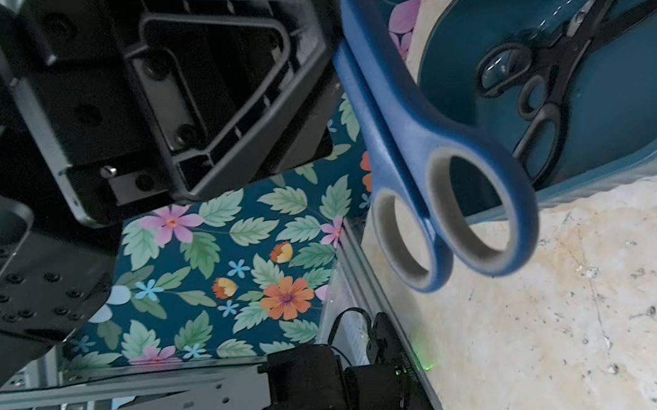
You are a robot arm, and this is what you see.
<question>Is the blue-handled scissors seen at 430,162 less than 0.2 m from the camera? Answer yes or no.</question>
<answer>Yes.</answer>
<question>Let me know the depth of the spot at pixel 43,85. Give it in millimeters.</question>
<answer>143</answer>
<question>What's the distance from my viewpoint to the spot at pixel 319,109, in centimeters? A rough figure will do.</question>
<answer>13</answer>
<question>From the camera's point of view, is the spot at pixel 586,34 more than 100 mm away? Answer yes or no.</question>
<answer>Yes.</answer>
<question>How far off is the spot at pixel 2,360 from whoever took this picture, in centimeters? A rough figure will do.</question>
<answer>27</answer>
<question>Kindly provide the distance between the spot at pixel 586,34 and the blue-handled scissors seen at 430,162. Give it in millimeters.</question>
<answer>230</answer>
